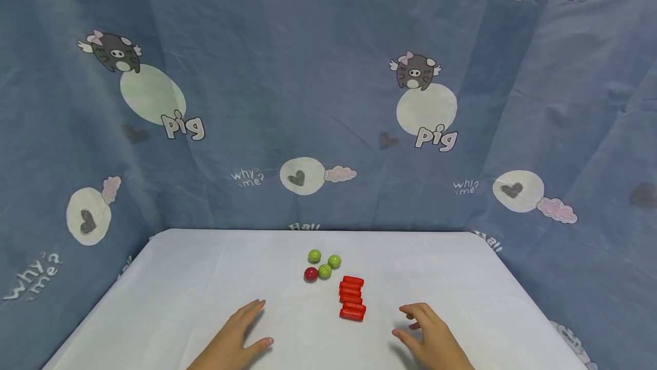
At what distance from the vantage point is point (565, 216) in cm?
56.3

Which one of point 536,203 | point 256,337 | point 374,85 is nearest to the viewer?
point 256,337

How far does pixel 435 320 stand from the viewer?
44.6 cm

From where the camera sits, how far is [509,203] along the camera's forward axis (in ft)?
2.27

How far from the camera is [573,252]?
1.797 ft

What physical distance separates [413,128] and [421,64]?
0.16m

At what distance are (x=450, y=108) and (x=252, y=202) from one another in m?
0.58

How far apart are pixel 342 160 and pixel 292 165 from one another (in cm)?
13.6

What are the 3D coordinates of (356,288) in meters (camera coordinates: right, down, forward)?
(0.046, 0.275, 0.594)

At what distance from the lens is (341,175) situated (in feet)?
2.30

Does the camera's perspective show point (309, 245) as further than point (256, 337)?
Yes

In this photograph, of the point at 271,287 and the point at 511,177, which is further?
the point at 511,177

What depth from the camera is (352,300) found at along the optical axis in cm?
56.4

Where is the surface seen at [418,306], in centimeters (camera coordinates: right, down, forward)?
(15.6, 25.8, 47.3)

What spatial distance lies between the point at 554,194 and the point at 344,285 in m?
0.55

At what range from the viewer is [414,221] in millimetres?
809

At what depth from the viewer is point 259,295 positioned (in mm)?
569

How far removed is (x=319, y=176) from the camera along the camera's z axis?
0.69 m

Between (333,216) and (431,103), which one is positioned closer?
(431,103)

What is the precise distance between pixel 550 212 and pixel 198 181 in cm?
89.4

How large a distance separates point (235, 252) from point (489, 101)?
2.526 ft

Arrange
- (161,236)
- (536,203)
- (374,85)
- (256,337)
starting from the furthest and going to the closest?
1. (161,236)
2. (536,203)
3. (374,85)
4. (256,337)

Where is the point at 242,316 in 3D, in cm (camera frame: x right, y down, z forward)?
(-18.2, 28.3, 48.1)
